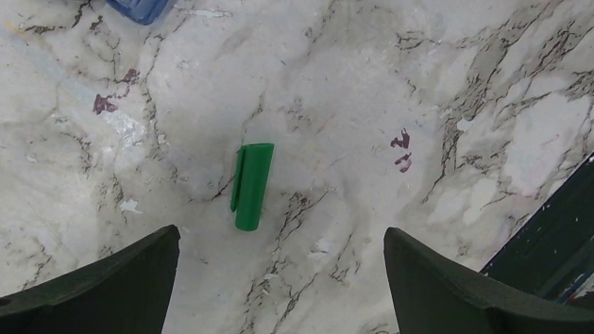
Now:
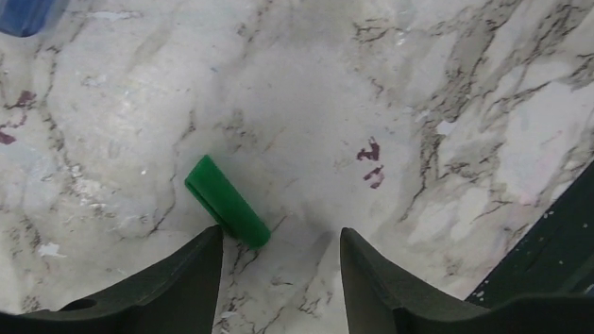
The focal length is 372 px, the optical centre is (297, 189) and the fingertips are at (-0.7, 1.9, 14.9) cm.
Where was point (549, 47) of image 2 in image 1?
[550, 64]
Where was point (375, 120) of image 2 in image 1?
[408, 114]
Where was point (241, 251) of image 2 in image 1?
[287, 219]
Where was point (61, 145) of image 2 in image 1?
[153, 116]
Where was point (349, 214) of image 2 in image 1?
[381, 193]
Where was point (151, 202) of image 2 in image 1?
[218, 170]
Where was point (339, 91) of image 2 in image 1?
[381, 87]
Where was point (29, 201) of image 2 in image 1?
[120, 162]
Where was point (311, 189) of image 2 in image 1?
[351, 168]
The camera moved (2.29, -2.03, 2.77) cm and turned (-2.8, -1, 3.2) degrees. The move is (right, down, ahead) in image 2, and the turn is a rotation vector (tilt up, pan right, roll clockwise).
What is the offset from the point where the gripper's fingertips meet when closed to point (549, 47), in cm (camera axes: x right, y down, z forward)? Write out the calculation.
Same point in image 1: (550, 64)
Lens distortion: small
With the camera's turn undone = (550, 64) rotated by (2.8, 1, -3.2) degrees = (556, 27)
Shift in y = 27 − 47 = -20 px
Pixels from centre = 27 − 189 = -162 px
Depth = (focal length × move down − pixels from centre × move ahead) ÷ shift = (372 × (-2.03) − (-162) × 2.77) ÷ (-20) = (-755.16 − (-448.74)) ÷ (-20) = -306.42 ÷ (-20) = 15.3 cm
Right of the camera = (x − centre x) × depth ÷ focal length = (549 − 297) × 15.3 ÷ 372 = 10.4 cm
Down from the camera = (y − centre y) × depth ÷ focal length = (47 − 189) × 15.3 ÷ 372 = -5.8 cm
From the fingertips = (right, down, depth) − fingertips = (10.4, -5.8, 15.3) − (-0.7, 1.9, 14.9) = (11.1, -7.7, 0.4) cm
Is that point where the fingertips would close? no
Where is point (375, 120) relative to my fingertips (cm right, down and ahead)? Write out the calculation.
Same point in image 1: (408, 114)
Lens distortion: small
With the camera's turn undone = (408, 114) rotated by (2.8, 1, -3.2) degrees = (411, 88)
Shift in x = 411 − 375 = 36 px
Pixels from centre = 411 − 297 = 114 px
Depth = (focal length × move right − pixels from centre × move ahead) ÷ shift = (372 × 2.29 − 114 × 2.77) ÷ 36 = (851.88 − 315.78) ÷ 36 = 536.1 ÷ 36 = 14.9 cm
Right of the camera = (x − centre x) × depth ÷ focal length = (375 − 297) × 14.9 ÷ 372 = 3.1 cm
Down from the camera = (y − centre y) × depth ÷ focal length = (120 − 189) × 14.9 ÷ 372 = -2.8 cm
From the fingertips = (right, down, depth) − fingertips = (3.1, -2.8, 14.9) − (-0.7, 1.9, 14.9) = (3.8, -4.7, 0.0) cm
Is that point where the fingertips would close? no
